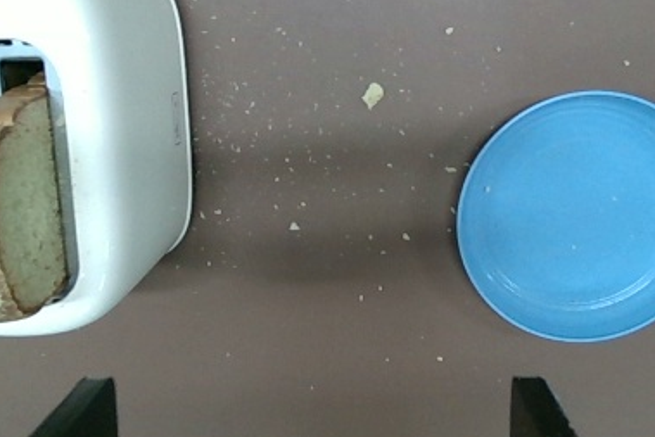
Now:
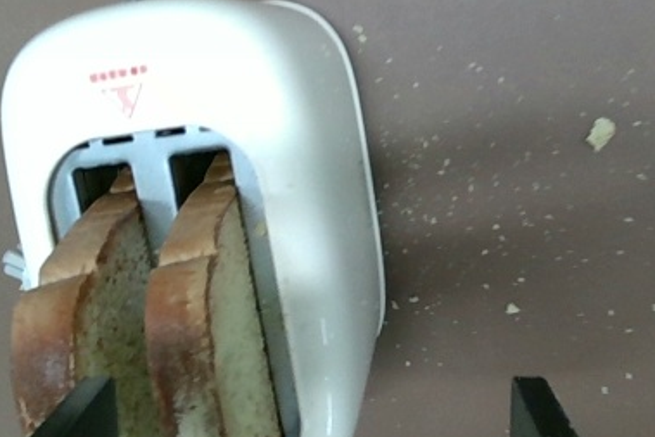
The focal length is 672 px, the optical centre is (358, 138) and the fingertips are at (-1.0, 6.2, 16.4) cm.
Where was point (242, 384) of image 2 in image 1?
[29, 224]
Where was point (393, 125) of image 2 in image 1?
[212, 69]
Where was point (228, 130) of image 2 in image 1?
[43, 46]
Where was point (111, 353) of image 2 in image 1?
out of view
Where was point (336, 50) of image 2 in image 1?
[165, 3]
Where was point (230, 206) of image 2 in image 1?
[37, 100]
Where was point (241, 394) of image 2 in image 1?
[26, 230]
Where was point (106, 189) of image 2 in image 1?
out of view
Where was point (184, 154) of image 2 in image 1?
[10, 61]
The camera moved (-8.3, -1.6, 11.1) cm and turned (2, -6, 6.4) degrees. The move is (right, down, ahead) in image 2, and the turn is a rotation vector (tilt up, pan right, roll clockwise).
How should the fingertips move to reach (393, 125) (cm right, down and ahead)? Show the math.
Same point in image 1: (212, 69)
Lens distortion: small
Corrected for the turn = (212, 69) rotated by (-2, 6, -6.4) degrees = (279, 106)
Parallax in x = 279 − 393 = -114 px
Pixels from centre = 279 − 358 = -79 px
Depth = (focal length × move right − pixels from centre × move ahead) / parallax = (672 × (-8.3) − (-79) × 11.1) / (-114) = (-5577.6 − (-876.9)) / (-114) = -4700.7 / (-114) = 41.2 cm
Right of the camera = (x − centre x) × depth / focal length = (393 − 358) × 41.2 / 672 = 2.1 cm
Down from the camera = (y − centre y) × depth / focal length = (125 − 138) × 41.2 / 672 = -0.8 cm
Offset = (right, down, depth) − fingertips = (2.1, -0.8, 41.2) − (-1.0, 6.2, 16.4) = (3.1, -7.0, 24.8) cm
Would closing now pinch that exact spot? no
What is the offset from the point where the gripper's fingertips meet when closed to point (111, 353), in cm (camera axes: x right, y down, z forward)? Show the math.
Same point in image 1: out of view, so can't triangulate
Depth ≈ 22.7 cm
Right of the camera = (x − centre x) × depth / focal length = (111 − 358) × 22.7 / 672 = -8.3 cm
Down from the camera = (y − centre y) × depth / focal length = (353 − 138) × 22.7 / 672 = 7.3 cm
Offset = (right, down, depth) − fingertips = (-8.3, 7.3, 22.7) − (-1.0, 6.2, 16.4) = (-7.3, 1.1, 6.3) cm
Would closing now pinch that exact spot? no
